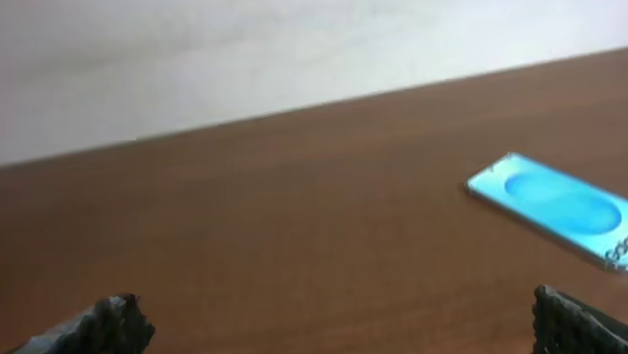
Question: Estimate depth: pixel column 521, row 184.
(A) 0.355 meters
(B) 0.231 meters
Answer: A

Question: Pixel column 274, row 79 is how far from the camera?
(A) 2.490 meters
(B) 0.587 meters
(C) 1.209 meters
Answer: B

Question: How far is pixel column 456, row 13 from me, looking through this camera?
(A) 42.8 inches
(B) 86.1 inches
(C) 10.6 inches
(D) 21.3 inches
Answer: D

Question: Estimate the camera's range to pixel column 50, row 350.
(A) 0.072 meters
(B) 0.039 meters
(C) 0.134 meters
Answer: A

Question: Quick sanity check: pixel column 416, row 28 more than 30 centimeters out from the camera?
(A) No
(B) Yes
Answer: B

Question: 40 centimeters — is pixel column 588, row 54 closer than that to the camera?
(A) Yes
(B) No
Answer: B

